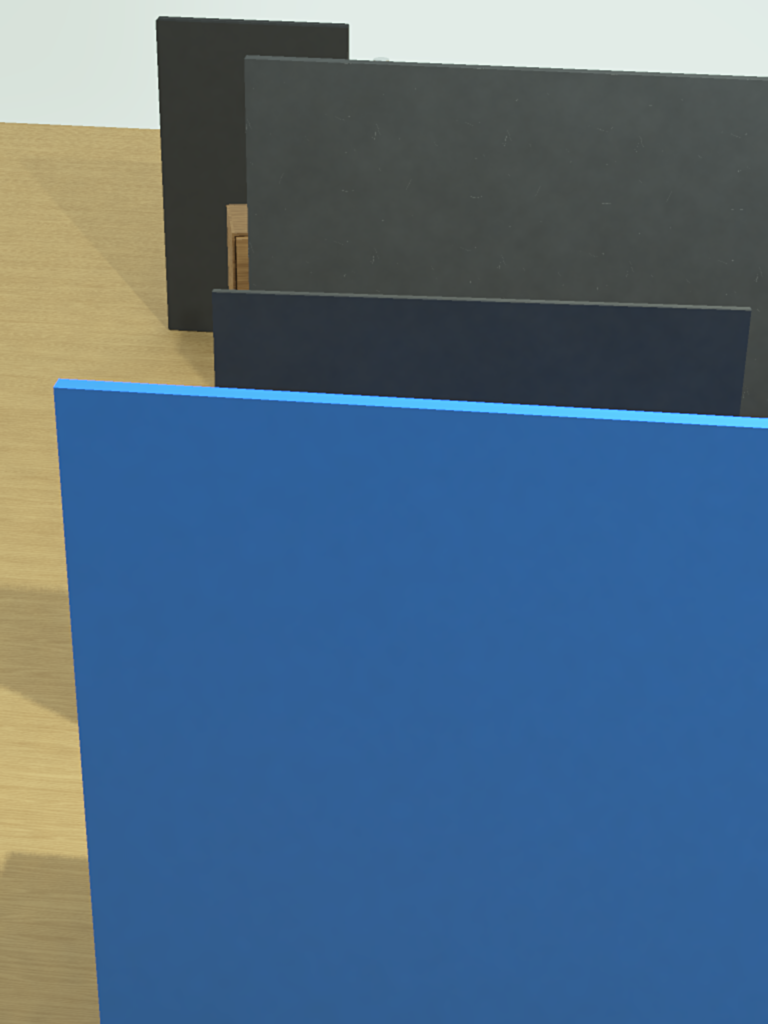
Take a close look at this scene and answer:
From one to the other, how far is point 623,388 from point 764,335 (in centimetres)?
68.6

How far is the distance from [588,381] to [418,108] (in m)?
0.685

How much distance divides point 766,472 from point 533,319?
46.8 centimetres

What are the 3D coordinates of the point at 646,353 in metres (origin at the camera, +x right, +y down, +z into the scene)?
(0.292, -0.176, 2.087)

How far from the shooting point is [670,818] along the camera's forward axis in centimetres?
186.7

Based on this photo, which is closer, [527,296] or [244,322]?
[244,322]

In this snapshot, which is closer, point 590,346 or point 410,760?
point 410,760

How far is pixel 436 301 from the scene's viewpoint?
2.072 meters

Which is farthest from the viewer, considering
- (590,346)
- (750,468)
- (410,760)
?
(590,346)

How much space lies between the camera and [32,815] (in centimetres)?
321.1

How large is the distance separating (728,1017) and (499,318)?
790mm

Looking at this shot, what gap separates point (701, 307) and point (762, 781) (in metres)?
0.538

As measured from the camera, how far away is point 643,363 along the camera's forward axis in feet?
6.865

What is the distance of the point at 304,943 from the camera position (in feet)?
6.531

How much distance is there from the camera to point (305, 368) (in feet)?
6.949

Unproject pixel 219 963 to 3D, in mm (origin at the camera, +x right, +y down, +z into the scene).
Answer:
(-177, 485, 2016)

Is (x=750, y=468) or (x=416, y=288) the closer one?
(x=750, y=468)

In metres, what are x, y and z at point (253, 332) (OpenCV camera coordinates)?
(-0.146, -0.201, 2.101)

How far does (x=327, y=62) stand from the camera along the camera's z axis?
2.602 meters

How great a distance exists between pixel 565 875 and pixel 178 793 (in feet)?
1.325

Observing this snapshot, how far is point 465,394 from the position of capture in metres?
2.122

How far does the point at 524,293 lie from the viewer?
2.730 m

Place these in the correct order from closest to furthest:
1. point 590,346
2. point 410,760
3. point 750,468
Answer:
point 750,468, point 410,760, point 590,346
